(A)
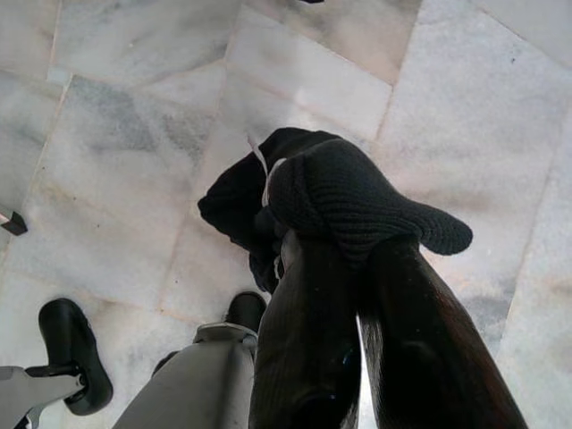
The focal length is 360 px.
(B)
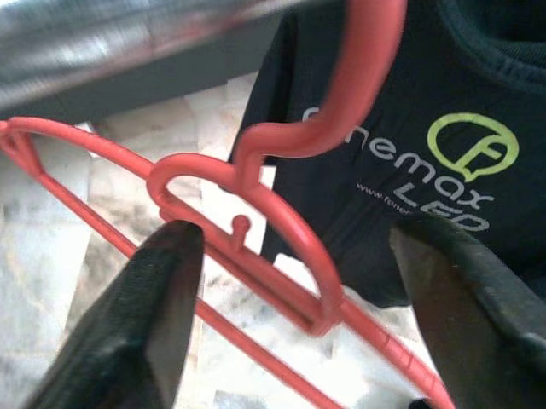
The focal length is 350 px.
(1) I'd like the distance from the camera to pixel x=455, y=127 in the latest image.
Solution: 29 centimeters
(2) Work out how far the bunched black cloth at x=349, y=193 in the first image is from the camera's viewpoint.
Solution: 8 centimeters
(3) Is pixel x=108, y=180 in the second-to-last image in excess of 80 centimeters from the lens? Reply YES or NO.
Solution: NO
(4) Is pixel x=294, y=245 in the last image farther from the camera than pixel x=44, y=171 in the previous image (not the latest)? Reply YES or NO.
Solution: NO
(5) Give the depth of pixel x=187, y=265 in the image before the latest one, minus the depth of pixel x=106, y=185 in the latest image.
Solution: -32 centimeters
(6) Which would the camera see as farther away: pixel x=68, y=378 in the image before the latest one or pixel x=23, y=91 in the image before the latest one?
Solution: pixel x=23, y=91 in the image before the latest one
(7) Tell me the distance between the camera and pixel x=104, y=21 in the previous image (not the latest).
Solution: 65 centimeters
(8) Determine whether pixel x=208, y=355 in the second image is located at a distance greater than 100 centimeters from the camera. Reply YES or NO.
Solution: NO
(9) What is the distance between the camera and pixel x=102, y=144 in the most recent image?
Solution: 17 centimeters
